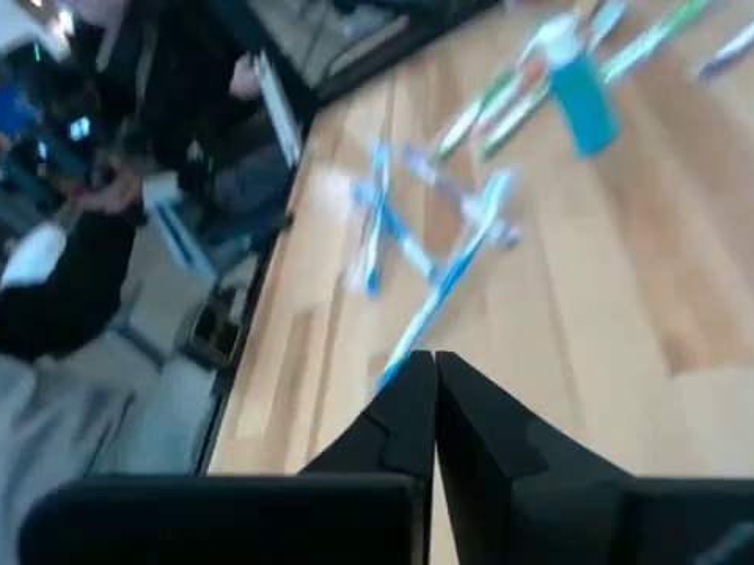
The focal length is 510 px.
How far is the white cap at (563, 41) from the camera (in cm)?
32.9
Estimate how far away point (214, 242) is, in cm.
157.4
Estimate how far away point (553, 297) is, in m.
0.30
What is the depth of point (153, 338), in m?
1.06
